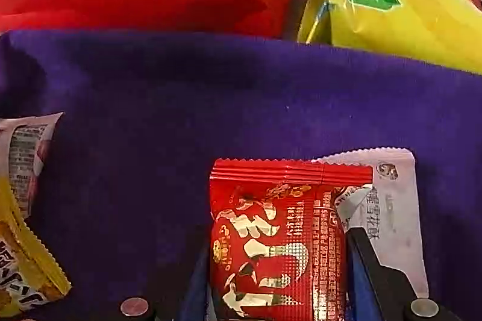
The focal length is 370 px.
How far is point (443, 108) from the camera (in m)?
0.167
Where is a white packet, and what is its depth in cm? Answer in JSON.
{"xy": [393, 215], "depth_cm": 15.3}
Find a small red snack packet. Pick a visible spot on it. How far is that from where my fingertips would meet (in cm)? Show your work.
Where the fingertips would meet: at (283, 244), depth ≈ 12.9 cm
Small red snack packet: at (279, 251), depth ≈ 10.1 cm
Forward = object depth − fingertip depth = 10.1 − 12.9 = -2.8 cm
Right of the fingertips ≈ -0.1 cm
Down from the fingertips ≈ -0.6 cm
Total distance = √(forward² + right² + down²) = √((-2.8)² + (-0.1)² + (-0.6)²) = 2.9 cm
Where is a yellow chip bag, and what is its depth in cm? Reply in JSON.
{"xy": [447, 10], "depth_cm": 18.0}
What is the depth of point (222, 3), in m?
0.174
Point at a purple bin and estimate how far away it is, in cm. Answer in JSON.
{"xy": [164, 118], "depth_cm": 20.0}
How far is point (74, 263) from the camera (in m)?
0.163
